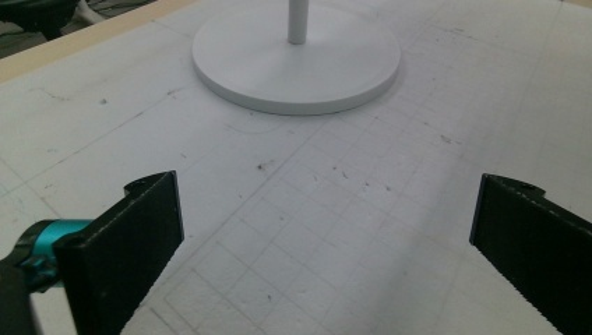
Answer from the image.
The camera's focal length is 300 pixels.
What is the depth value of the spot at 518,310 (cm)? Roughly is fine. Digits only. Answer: 16
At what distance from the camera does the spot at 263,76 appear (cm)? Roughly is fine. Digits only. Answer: 27
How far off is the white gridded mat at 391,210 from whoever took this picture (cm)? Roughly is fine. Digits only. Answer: 20
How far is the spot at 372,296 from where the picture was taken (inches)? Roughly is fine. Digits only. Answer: 6
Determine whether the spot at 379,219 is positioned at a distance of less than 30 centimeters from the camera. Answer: Yes.
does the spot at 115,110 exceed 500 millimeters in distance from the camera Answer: No.
